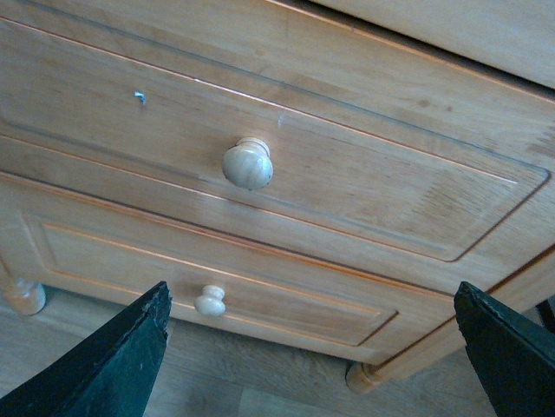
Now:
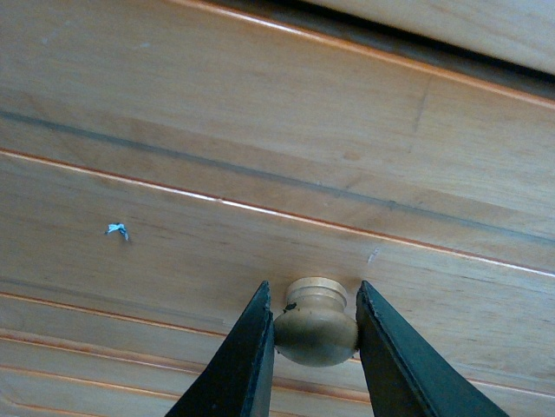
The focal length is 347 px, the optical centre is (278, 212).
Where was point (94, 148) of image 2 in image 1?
[132, 43]
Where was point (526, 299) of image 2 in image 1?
[372, 157]
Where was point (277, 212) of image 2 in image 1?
[225, 88]
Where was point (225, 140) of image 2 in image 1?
[197, 41]
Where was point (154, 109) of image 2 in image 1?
[163, 22]
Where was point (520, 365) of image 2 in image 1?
[385, 219]
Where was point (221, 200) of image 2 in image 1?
[196, 79]
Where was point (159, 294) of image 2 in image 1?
[159, 151]
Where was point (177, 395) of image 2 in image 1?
[164, 255]
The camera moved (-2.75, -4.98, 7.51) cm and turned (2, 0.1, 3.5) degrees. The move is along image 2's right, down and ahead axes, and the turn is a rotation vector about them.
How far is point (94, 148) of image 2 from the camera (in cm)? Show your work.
In image 1: (132, 43)
Lens distortion: small
Without the rotation = (132, 43) rotated by (-2, -0.1, -3.5) degrees = (124, 67)
Parallax in y = 67 - 148 = -81 px
Pixels from centre = 67 - 212 = -145 px
Depth = (focal length * move down - pixels from centre * move ahead) / parallax = (347 * (-4.98) - (-145) * 7.51) / (-81) = (-1728.06 - (-1088.95)) / (-81) = -639.11 / (-81) = 7.9 cm
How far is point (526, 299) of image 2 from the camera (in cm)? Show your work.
In image 1: (372, 157)
Lens distortion: small
Without the rotation = (372, 157) rotated by (-2, -0.1, -3.5) degrees = (368, 164)
Parallax in x = 368 - 526 = -158 px
Pixels from centre = 368 - 278 = 90 px
Depth = (focal length * move right - pixels from centre * move ahead) / parallax = (347 * (-2.75) - 90 * 7.51) / (-158) = (-954.25 - 675.9) / (-158) = -1630.15 / (-158) = 10.3 cm
